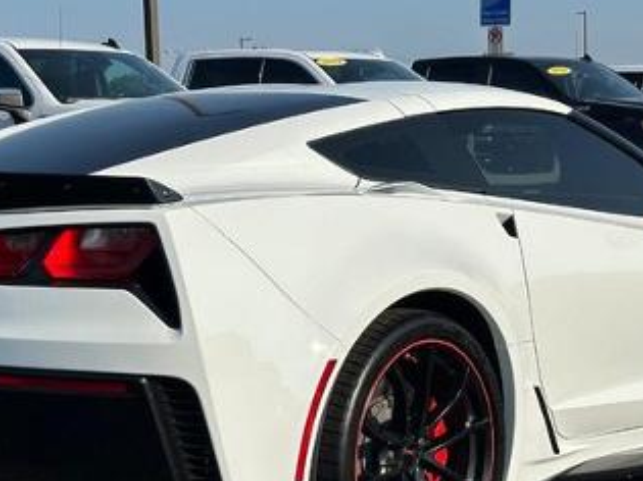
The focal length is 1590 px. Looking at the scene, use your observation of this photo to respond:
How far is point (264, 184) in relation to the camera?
4.03 m

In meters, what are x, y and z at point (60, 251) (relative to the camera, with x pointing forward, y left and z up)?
(3.68, 0.60, -0.03)

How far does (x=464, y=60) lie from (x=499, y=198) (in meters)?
13.7

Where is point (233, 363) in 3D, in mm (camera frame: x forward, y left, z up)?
(3594, 199, -280)

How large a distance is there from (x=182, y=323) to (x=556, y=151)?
5.92ft

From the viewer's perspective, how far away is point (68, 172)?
4130 millimetres

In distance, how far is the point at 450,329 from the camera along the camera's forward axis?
408 centimetres

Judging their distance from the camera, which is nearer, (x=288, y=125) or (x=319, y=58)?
(x=288, y=125)

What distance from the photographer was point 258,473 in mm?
3620

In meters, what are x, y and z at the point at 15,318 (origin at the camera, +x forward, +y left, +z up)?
(3.67, 0.71, -0.18)

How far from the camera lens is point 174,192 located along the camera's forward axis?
3.70 metres

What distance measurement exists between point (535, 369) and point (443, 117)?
81 centimetres

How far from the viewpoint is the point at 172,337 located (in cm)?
355

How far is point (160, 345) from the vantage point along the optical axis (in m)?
3.54

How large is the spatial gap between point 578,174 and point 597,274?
0.43 m

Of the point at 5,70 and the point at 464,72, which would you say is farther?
the point at 464,72

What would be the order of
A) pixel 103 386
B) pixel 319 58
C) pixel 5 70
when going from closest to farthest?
pixel 103 386 → pixel 5 70 → pixel 319 58

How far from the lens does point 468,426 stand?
4.18m

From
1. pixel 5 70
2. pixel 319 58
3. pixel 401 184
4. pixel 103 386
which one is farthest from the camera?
pixel 319 58

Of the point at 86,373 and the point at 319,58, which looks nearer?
the point at 86,373

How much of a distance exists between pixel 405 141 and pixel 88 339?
1.29 metres

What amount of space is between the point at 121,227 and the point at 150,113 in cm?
117

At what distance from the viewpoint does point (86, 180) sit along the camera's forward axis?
12.1 feet
